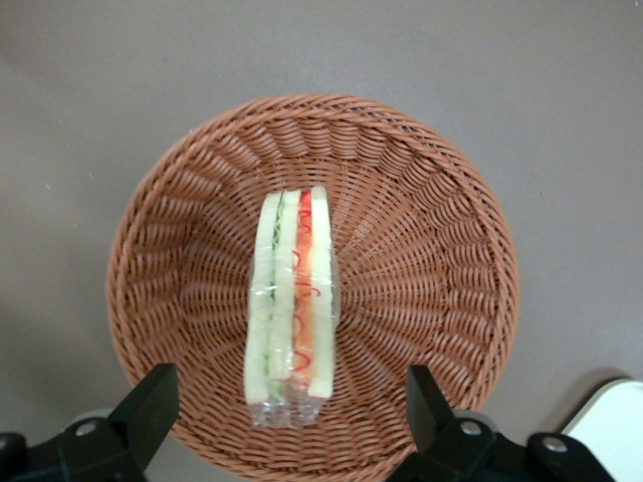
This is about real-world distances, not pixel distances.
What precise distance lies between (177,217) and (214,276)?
5.6 centimetres

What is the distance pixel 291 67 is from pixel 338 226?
0.129m

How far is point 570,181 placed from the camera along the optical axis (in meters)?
0.322

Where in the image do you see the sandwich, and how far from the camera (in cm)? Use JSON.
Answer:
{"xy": [291, 306], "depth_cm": 23.1}

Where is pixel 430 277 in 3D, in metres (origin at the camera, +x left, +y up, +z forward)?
(-0.087, -0.026, 0.318)

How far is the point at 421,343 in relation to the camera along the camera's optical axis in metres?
0.327

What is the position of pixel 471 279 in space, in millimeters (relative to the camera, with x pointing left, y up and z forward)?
(-113, -26, 297)

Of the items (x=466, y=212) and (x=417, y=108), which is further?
(x=417, y=108)

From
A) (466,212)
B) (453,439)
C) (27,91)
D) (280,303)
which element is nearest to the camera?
(453,439)

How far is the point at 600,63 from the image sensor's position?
308 mm

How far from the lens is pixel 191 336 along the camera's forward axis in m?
0.325

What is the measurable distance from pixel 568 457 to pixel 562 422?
1.084ft

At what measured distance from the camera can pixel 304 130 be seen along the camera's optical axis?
0.894 feet

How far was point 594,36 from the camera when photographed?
0.998 ft

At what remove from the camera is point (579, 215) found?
0.326 metres

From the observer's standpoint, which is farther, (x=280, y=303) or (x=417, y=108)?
(x=417, y=108)

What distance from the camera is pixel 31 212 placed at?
315 mm

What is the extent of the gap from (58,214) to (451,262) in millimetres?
322

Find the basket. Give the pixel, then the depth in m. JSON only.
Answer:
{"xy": [422, 231], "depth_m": 0.312}
